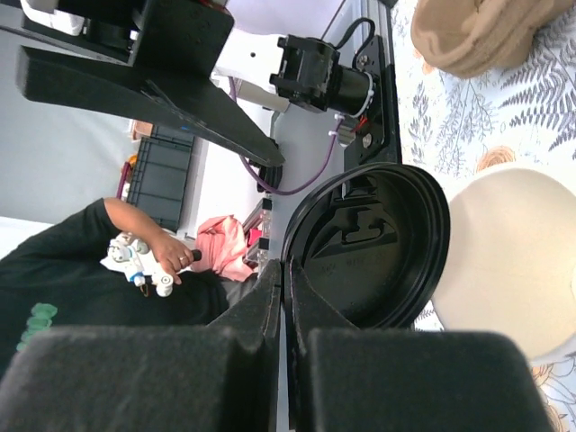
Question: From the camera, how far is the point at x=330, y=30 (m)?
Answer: about 0.758 m

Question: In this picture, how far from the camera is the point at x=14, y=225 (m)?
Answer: about 2.192 m

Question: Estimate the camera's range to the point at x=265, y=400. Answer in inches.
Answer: about 2.3 in

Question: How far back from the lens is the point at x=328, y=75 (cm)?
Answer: about 46.9 cm

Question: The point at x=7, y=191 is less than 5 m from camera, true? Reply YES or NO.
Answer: YES

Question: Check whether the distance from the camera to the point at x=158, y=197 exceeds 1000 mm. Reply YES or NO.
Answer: YES

